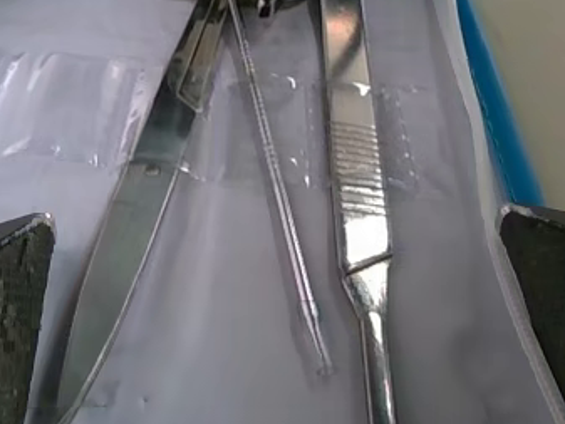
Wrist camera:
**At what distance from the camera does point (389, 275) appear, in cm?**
I'd estimate 10.9 centimeters.

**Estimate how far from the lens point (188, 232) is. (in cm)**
It's roughly 11.3 centimeters from the lens.

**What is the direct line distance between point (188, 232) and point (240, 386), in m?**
0.029 meters or so.

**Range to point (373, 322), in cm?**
I'd estimate 10.4 centimeters.

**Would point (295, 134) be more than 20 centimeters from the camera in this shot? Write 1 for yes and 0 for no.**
0

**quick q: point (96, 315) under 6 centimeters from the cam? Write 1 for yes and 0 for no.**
0

